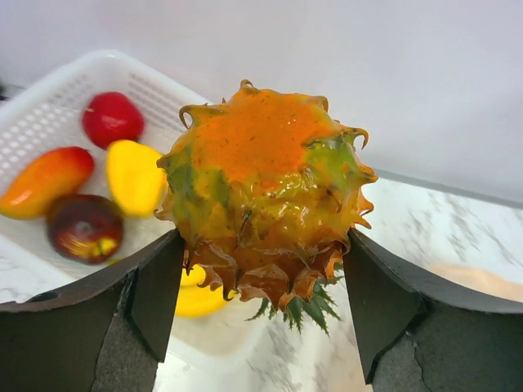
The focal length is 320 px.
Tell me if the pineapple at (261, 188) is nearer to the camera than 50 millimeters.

No.

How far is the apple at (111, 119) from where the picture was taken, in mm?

392 millimeters from the camera.

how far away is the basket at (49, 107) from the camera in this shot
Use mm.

Close to 375 millimeters.

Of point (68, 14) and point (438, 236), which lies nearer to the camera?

The nearer one is point (68, 14).

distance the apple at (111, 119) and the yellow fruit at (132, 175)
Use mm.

~80 millimeters

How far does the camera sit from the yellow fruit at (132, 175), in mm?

Estimated at 375 millimeters.

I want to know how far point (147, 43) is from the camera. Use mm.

It's 400 millimeters away.

